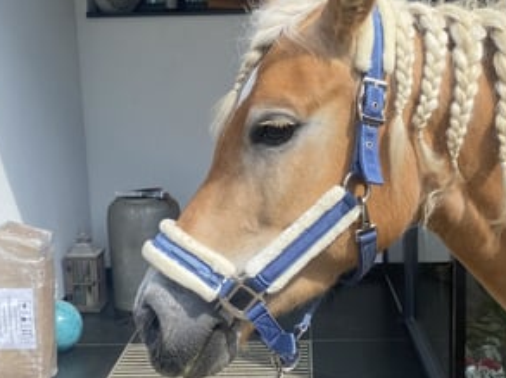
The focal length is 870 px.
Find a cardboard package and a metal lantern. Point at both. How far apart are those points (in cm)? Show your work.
Cardboard package: pixel (19, 306), depth ~ 352.2 cm
Metal lantern: pixel (85, 275), depth ~ 458.6 cm
Offset in the image plane ~ 3.7 cm
Depth offset = 458.6 - 352.2 = 106.4 cm
Total distance = sqrt(offset in the image plane**2 + depth offset**2) = sqrt(3.7**2 + 106.4**2) = 106.5 cm
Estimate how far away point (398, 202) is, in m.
1.581
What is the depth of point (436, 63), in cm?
155.2
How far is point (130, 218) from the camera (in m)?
4.597
